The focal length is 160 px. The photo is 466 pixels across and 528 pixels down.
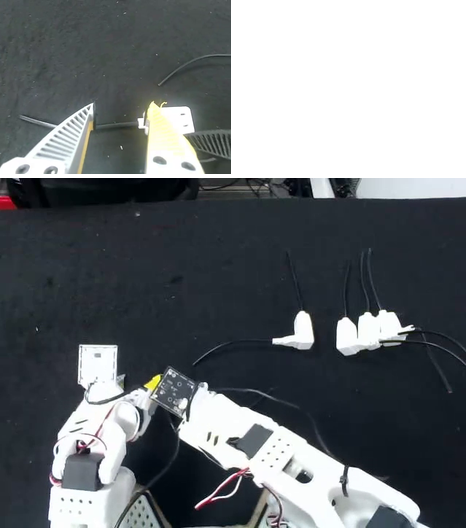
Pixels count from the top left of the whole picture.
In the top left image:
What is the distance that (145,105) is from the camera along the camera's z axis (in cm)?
20.8

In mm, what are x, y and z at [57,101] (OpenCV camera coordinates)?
(-65, 21, 203)

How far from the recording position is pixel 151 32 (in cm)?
26.2

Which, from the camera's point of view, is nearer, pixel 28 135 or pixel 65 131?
pixel 65 131

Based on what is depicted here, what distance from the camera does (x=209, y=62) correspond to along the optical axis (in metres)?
0.244

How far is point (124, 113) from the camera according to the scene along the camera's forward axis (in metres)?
0.202

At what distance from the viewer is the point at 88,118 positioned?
0.112 m

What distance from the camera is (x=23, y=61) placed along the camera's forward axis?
224mm

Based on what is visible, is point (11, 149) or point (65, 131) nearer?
point (65, 131)

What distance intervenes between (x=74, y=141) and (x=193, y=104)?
176 millimetres

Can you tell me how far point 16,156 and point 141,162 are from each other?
0.435 feet

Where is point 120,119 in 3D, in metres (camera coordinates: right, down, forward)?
(0.012, 0.042, 0.198)

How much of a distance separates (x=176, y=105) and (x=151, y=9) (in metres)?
0.173

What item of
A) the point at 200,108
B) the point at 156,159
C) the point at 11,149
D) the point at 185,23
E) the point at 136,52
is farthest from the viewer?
the point at 185,23

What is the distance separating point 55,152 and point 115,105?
0.418 ft

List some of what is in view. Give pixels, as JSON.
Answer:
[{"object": "black cable", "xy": [115, 125]}]

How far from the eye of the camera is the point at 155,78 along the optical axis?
0.226 meters

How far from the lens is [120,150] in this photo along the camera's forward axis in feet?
0.599
